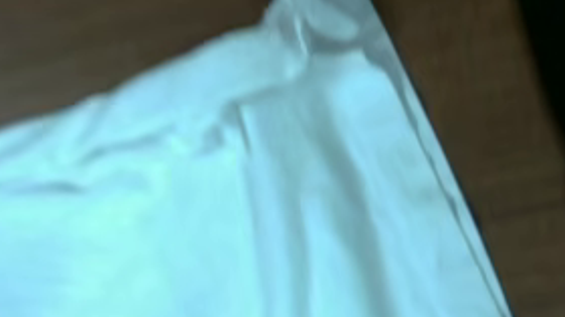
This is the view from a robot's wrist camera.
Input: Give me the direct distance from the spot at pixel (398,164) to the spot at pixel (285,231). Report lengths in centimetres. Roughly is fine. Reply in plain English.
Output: The straight-line distance between the spot at pixel (398,164) and the spot at pixel (285,231) is 6cm.
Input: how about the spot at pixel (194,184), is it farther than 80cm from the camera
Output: nope
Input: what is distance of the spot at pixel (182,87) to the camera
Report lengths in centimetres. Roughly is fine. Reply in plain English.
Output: The range from the camera to the spot at pixel (182,87) is 34cm.
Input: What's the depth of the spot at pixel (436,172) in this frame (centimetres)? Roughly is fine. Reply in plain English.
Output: Looking through the camera, the spot at pixel (436,172) is about 30cm away.
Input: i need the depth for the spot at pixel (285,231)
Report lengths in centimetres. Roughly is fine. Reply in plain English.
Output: The spot at pixel (285,231) has a depth from the camera of 32cm.
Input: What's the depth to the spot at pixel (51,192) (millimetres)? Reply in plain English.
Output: Measured from the camera, the spot at pixel (51,192) is 352mm away.
